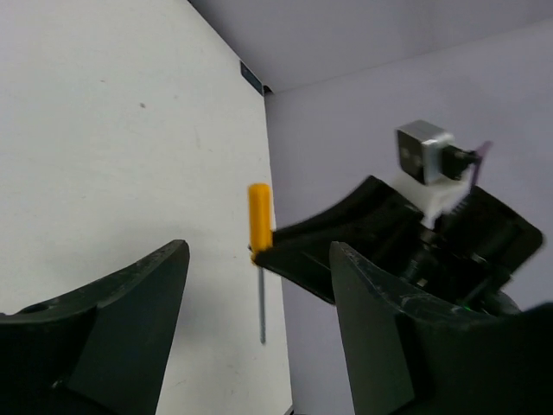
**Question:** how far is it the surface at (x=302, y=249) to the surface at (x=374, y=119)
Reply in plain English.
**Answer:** Measured in 3D, the distance from the surface at (x=302, y=249) to the surface at (x=374, y=119) is 57.1 centimetres.

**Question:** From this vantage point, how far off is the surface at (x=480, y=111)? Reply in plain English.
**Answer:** From the viewpoint of this photo, the surface at (x=480, y=111) is 65.7 centimetres away.

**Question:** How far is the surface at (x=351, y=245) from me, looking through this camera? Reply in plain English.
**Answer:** From the lens, the surface at (x=351, y=245) is about 25.5 centimetres away.

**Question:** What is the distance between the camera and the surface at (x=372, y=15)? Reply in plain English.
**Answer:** The depth of the surface at (x=372, y=15) is 59.8 centimetres.

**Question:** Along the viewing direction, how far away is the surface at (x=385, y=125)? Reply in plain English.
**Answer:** The camera sees the surface at (x=385, y=125) at a depth of 72.8 centimetres.

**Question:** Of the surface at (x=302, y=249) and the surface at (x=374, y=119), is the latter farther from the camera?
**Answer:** Yes.

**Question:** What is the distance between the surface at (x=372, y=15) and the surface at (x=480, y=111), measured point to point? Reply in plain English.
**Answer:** In the real scene, the surface at (x=372, y=15) and the surface at (x=480, y=111) are separated by 28.2 centimetres, point to point.

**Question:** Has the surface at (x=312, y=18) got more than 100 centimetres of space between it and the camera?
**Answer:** No.

